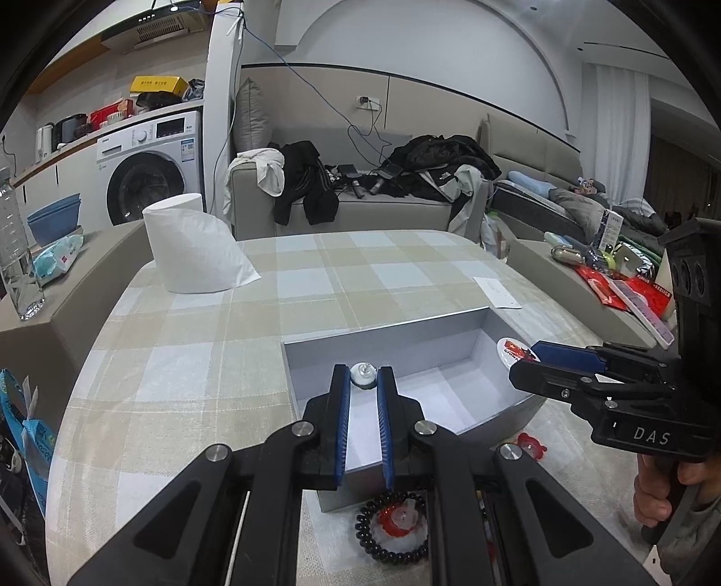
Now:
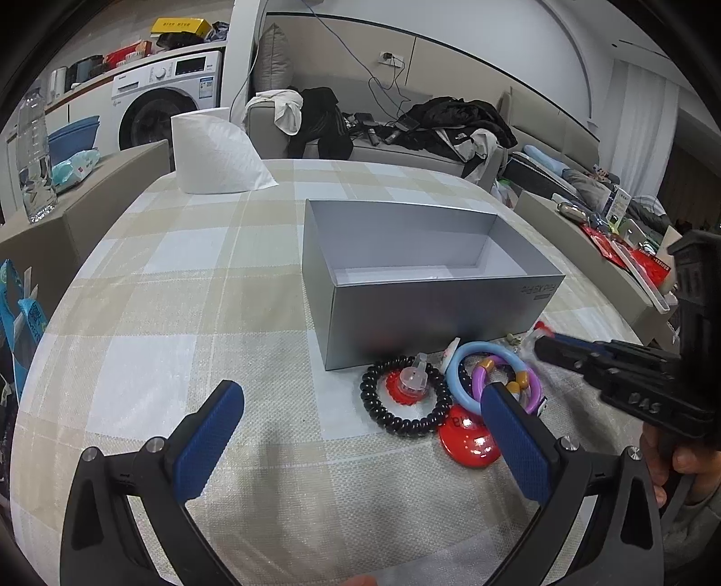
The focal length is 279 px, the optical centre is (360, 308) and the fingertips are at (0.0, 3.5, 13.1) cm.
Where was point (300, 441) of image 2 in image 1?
[306, 575]
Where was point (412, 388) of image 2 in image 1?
[404, 527]
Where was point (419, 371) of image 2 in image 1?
[409, 510]
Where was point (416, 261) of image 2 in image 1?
[408, 370]
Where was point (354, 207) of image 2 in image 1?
[331, 342]
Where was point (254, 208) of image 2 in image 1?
[237, 314]
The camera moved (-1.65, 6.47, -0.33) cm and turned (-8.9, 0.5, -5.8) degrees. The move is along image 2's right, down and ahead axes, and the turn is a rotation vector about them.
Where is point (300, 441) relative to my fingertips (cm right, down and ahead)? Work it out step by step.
Same point in image 1: (306, 575)
Lens distortion: too large to triangulate
Depth by eye ≈ 12.5 cm
Right of the camera ≈ -3.0 cm
Down from the camera ≈ 6.7 cm
Offset = (right, down, depth) − fingertips = (-3.0, 6.7, 12.5) − (0.0, 3.5, 13.1) = (-3.0, 3.2, -0.6) cm
Between the fingers? no
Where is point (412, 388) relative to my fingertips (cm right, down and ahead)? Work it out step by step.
Same point in image 1: (404, 527)
Lens distortion: too large to triangulate
Depth by eye ≈ 14.5 cm
Right of the camera ≈ 2.8 cm
Down from the camera ≈ 4.3 cm
Offset = (right, down, depth) − fingertips = (2.8, 4.3, 14.5) − (0.0, 3.5, 13.1) = (2.8, 0.8, 1.4) cm
Between the fingers? maybe
